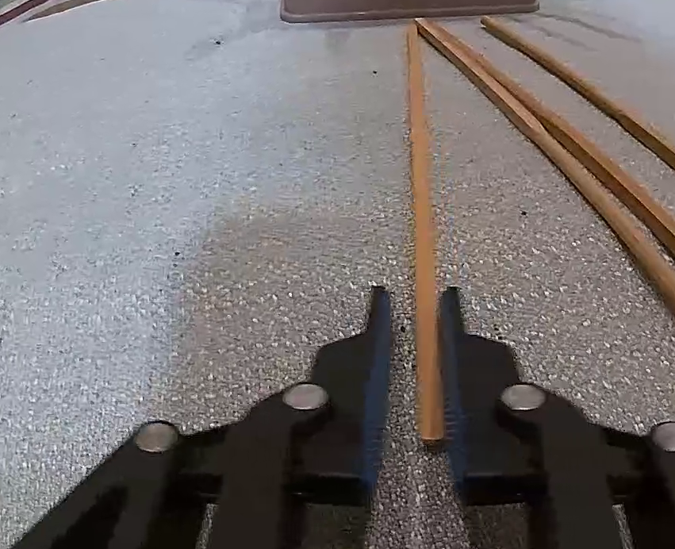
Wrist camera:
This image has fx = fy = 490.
Of the surface at (614, 273) and the surface at (460, 373), the camera is farther from the surface at (614, 273).
Of the surface at (90, 268) and the surface at (476, 490), the camera is farther from the surface at (90, 268).
Of the surface at (118, 267) and the surface at (174, 31), the camera is farther from the surface at (174, 31).
In the real scene, the surface at (460, 373) and the surface at (333, 224) are separated by 3.2 inches, point to point.
In camera coordinates, the surface at (333, 224) has a depth of 6.4 inches.
